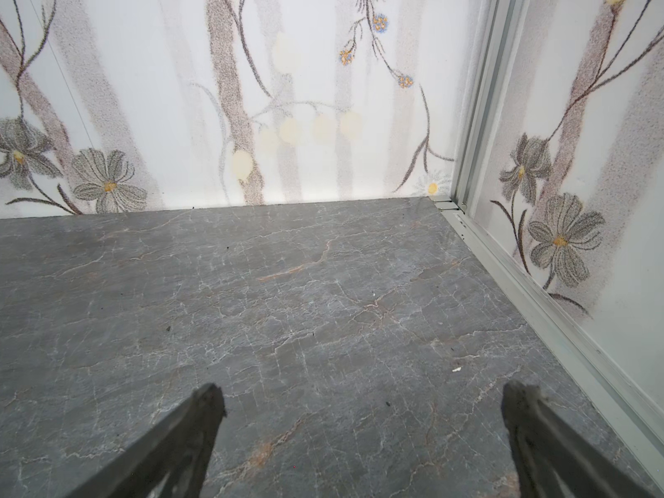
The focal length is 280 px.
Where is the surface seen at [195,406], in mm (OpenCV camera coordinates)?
(-37, 40, 83)

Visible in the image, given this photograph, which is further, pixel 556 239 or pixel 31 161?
pixel 31 161

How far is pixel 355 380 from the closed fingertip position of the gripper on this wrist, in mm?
143

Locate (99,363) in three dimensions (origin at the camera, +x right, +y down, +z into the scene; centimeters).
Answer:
(-18.8, 8.7, 25.4)

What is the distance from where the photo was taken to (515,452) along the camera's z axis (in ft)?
0.285

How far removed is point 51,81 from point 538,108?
648 millimetres

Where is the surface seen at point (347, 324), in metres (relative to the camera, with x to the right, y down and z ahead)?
(0.017, 0.068, 0.273)

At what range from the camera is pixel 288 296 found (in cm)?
30.6

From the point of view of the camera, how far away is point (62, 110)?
1.405 feet

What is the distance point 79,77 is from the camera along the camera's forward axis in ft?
1.345

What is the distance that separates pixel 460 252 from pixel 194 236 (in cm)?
35.7

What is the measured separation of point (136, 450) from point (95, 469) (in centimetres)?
16.7

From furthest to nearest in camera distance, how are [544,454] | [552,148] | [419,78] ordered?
1. [419,78]
2. [552,148]
3. [544,454]

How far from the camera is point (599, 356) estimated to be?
26.9 cm

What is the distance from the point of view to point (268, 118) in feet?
1.475

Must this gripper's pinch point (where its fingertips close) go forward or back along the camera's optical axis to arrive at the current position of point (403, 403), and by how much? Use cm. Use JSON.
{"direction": "forward", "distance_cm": 11.7}

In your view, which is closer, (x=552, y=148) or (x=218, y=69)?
(x=552, y=148)

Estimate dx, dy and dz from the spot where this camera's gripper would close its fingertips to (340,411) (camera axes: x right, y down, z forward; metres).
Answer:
(-0.001, 0.064, 0.116)

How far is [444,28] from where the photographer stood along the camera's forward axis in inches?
15.77

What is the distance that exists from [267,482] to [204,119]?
442mm

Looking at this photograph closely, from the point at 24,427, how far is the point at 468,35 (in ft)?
2.045

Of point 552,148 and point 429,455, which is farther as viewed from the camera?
point 552,148

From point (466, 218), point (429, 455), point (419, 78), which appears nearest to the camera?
point (429, 455)

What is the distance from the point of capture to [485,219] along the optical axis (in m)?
0.465

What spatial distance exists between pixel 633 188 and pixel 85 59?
0.657 m

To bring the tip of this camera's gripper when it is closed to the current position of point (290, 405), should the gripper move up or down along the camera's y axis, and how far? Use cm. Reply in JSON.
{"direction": "down", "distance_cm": 6.1}

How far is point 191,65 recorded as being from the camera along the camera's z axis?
0.410 metres
